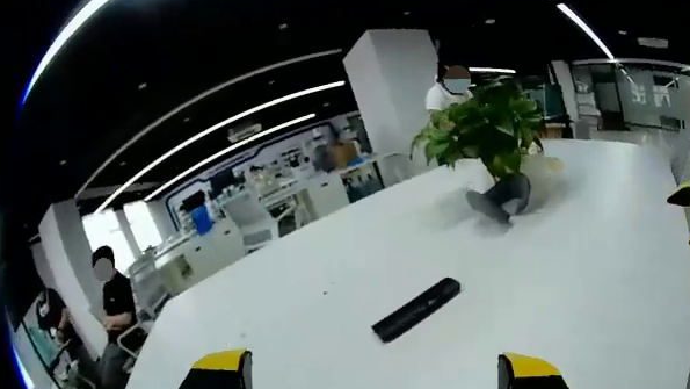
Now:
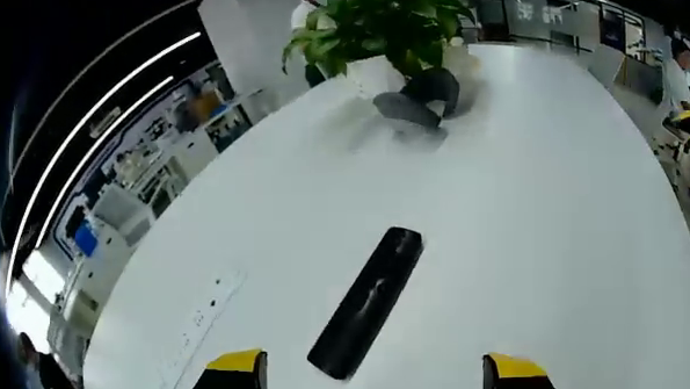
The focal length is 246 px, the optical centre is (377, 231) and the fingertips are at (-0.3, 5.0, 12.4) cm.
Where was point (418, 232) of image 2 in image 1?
[459, 283]
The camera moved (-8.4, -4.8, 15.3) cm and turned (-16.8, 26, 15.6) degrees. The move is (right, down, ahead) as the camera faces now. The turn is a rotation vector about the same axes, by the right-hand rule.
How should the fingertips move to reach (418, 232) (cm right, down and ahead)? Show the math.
Same point in image 1: (459, 283)
Lens distortion: too large to triangulate
Estimated depth ≈ 24.2 cm
Right of the camera = (x - centre x) * depth / focal length = (418 - 377) * 24.2 / 246 = 4.0 cm
Down from the camera = (y - centre y) * depth / focal length = (232 - 231) * 24.2 / 246 = 0.1 cm
Offset = (right, down, depth) - fingertips = (4.0, 0.1, 24.2) - (-0.3, 5.0, 12.4) = (4.3, -4.9, 11.8) cm
If I closed now, would that point be between the fingertips? no
